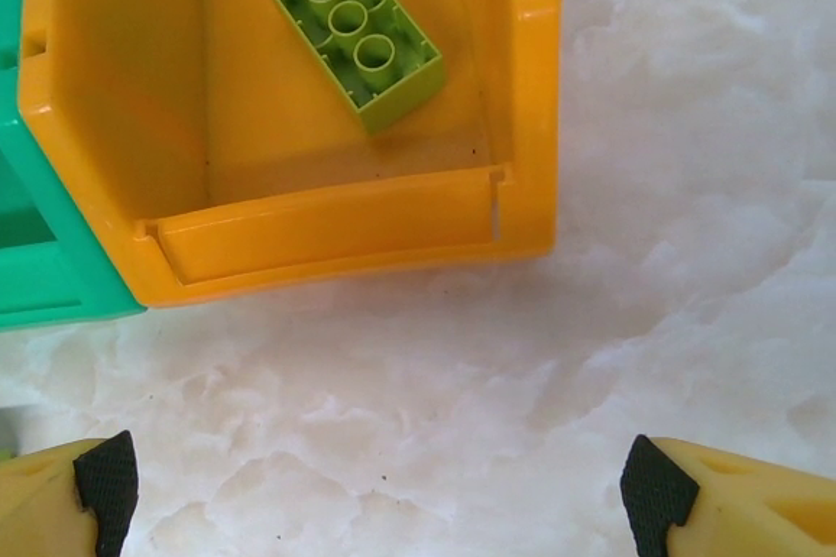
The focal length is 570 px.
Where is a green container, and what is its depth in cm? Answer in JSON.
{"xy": [5, 252], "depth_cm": 16.6}
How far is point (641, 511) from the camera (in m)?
0.089
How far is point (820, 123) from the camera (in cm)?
17.1
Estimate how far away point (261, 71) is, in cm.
21.0
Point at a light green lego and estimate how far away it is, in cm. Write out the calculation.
Location: (384, 65)
Opposite edges: (319, 57), (397, 2)
Size in pixels = √((397 - 319)² + (57 - 2)²) = 95 px
Real size ≈ 3.1 cm
Depth = focal length · real size / size in pixels = 570 · 3.1 / 95 = 18.6 cm
